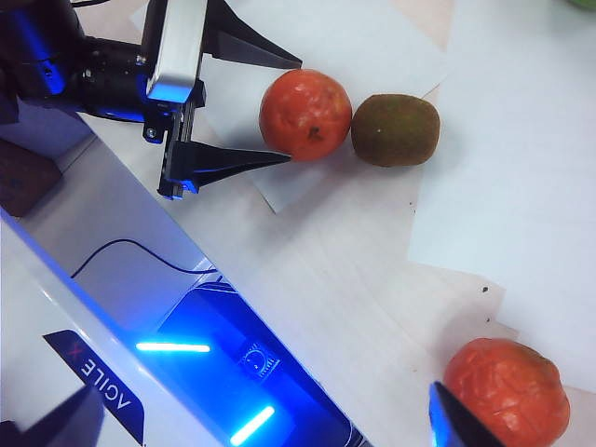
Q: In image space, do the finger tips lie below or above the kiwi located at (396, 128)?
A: below
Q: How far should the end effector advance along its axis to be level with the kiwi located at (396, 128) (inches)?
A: 10.3
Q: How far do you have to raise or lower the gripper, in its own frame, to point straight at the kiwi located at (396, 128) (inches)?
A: down: 1.2
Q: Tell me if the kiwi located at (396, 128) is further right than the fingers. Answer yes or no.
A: yes
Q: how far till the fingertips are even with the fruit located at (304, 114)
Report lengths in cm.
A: 26.0
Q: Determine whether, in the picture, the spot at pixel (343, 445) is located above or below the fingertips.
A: below
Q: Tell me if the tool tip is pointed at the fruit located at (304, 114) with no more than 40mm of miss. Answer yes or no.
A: yes
